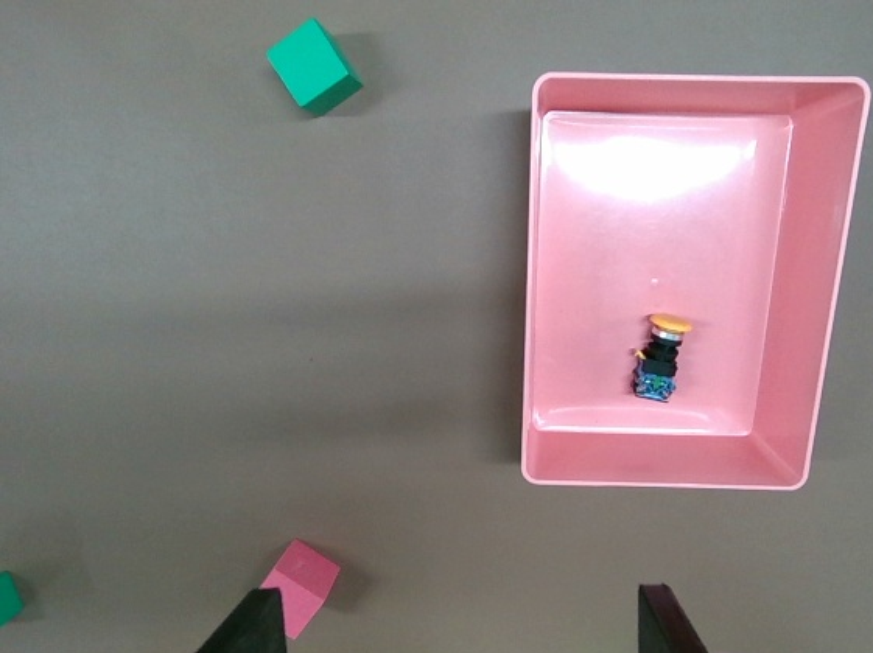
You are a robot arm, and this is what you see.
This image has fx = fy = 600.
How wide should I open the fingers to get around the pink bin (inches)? Approx. 10.2 in
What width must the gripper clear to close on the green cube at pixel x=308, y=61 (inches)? Approx. 2.0 in
